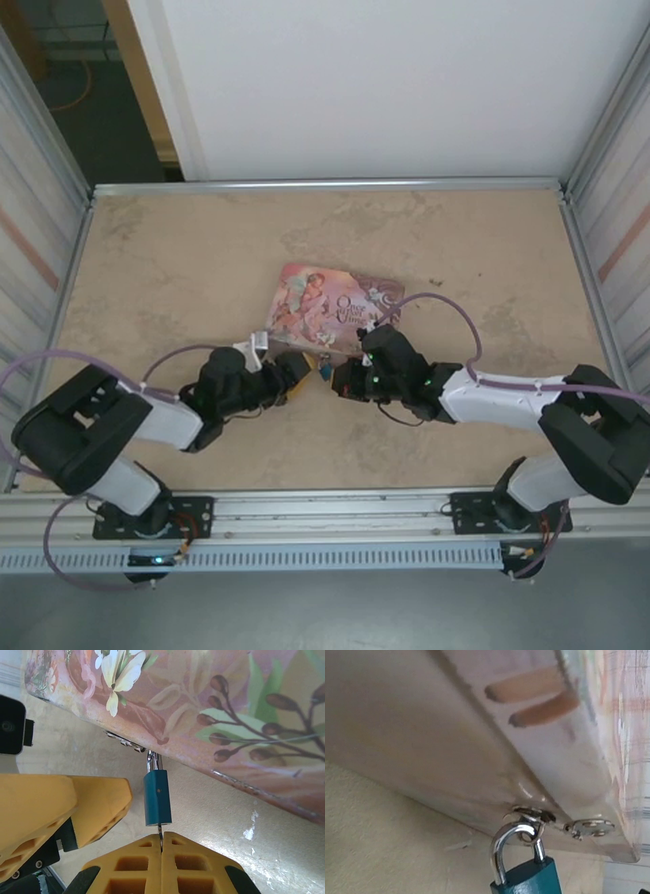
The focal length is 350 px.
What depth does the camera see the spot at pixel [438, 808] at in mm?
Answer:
about 153 mm
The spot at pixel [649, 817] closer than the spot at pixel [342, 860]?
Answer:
no
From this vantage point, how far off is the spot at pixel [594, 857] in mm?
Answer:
about 530 mm
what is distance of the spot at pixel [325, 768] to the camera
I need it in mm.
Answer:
about 111 mm
